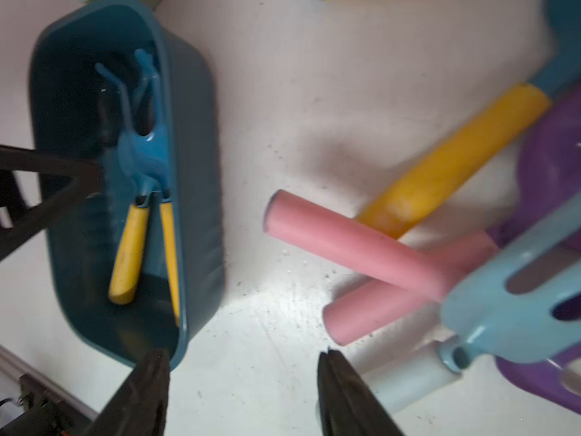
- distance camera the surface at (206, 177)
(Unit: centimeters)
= 20.3
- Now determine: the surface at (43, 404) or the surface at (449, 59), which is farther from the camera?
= surface at (43, 404)
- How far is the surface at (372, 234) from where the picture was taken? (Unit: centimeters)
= 15.9
